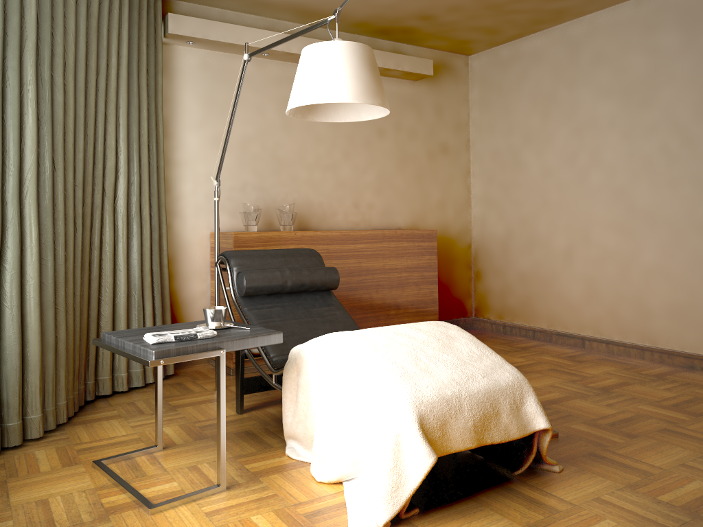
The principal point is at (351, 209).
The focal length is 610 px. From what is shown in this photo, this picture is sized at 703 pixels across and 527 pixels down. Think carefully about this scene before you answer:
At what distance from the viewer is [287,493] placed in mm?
2096

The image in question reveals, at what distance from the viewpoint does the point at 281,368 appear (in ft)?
8.70

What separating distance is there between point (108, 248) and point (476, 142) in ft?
11.0

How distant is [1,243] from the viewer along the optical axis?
8.38 feet

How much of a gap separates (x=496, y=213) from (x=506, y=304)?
78 cm

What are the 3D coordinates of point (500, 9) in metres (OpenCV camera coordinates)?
(1.07, -1.43, 4.35)

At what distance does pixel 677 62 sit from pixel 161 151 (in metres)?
3.36

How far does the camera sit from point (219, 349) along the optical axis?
7.00ft

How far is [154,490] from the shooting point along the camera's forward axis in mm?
2136

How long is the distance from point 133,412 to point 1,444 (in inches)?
25.1

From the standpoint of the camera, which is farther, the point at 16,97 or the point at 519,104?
the point at 519,104

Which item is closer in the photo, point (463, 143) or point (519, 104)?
point (519, 104)

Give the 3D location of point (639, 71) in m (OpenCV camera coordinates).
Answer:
(1.97, -0.94, 4.15)

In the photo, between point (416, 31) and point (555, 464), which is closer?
point (555, 464)

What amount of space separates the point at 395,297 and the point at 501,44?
2.39m

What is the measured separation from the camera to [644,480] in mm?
2167

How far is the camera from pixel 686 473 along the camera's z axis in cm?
222

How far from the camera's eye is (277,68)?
4.51 meters

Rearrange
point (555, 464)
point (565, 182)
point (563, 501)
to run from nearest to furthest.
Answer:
point (563, 501) < point (555, 464) < point (565, 182)

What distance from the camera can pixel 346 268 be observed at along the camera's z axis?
14.0ft

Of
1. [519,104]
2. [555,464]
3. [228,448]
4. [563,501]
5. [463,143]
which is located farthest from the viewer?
[463,143]

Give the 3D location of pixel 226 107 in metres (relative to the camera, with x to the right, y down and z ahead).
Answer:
(-0.88, -0.72, 4.28)

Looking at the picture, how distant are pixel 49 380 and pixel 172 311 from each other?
1.31m
